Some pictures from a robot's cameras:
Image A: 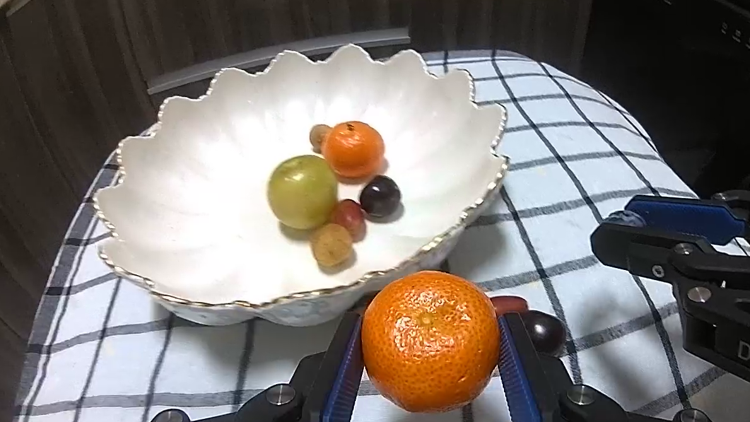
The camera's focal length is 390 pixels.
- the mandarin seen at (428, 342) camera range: 0.10 m
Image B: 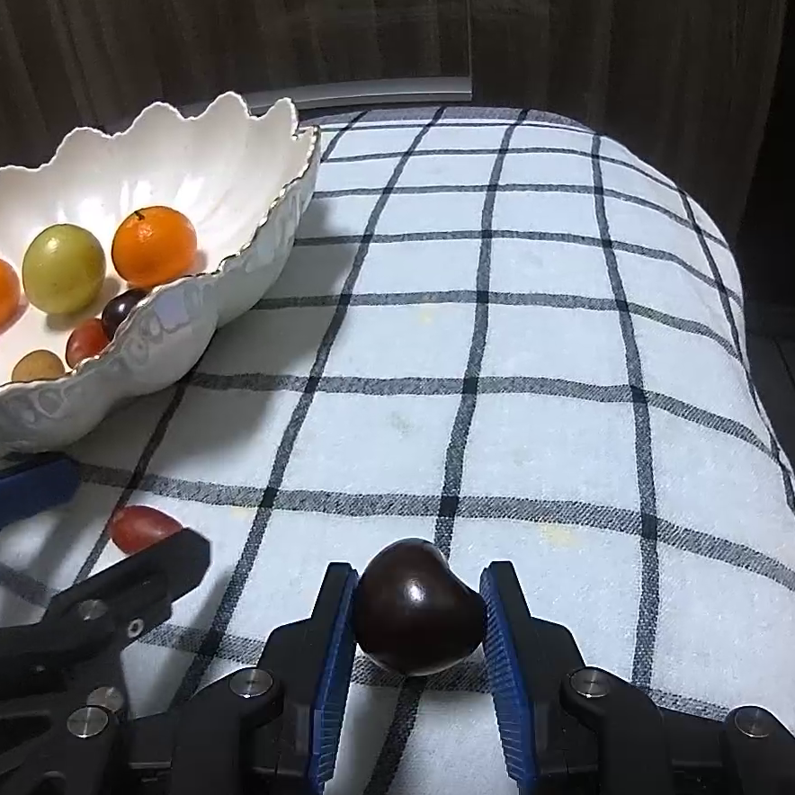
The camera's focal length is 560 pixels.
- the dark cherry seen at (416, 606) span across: 0.03 m
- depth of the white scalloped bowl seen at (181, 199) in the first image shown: 0.26 m
